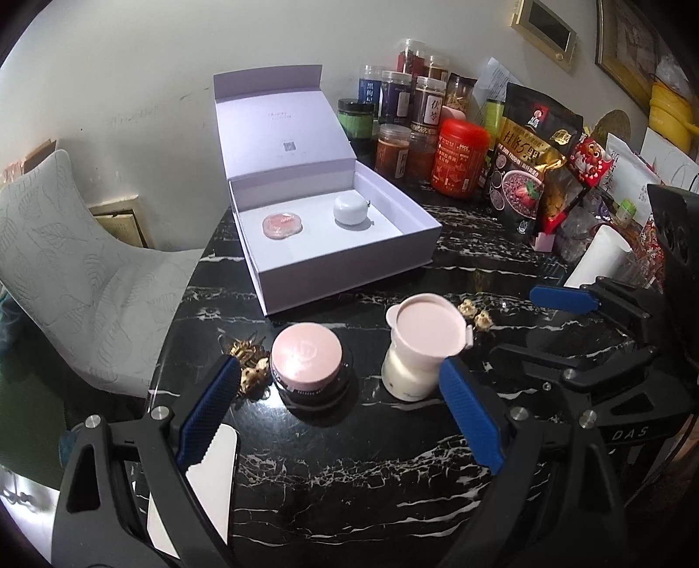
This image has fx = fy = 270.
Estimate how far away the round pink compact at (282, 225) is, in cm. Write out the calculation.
True size: about 5.6 cm
Endpoints: (262, 229), (301, 222)
Size in pixels = sqrt((301 - 262)^2 + (229 - 222)^2) = 40 px
Depth = focal length * true size / size in pixels = 270 * 5.6 / 40 = 37.8 cm
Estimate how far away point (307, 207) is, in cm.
42.4
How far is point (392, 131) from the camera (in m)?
0.432
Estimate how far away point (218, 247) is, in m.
0.350
